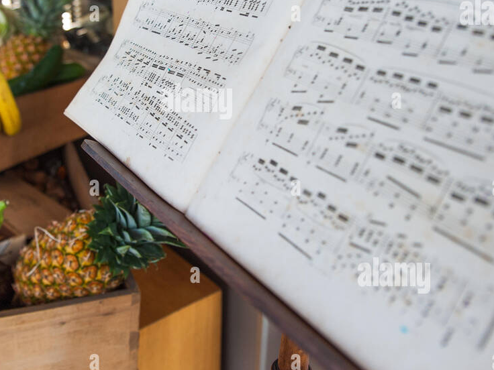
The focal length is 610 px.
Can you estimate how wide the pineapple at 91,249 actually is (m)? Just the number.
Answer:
0.103
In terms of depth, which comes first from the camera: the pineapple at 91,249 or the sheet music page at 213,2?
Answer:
sheet music page
